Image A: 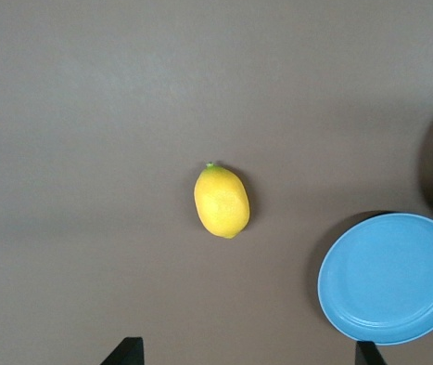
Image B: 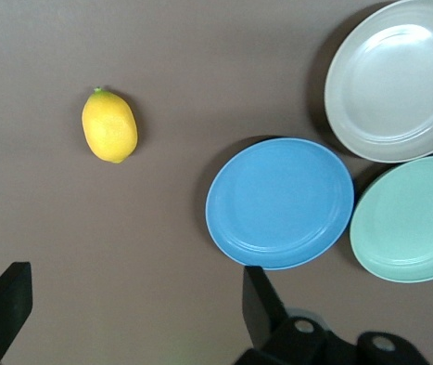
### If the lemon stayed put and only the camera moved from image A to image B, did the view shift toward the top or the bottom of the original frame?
The bottom

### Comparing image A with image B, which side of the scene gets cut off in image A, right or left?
Right

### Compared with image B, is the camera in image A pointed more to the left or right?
Left

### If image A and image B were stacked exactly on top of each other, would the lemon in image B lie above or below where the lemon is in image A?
Above

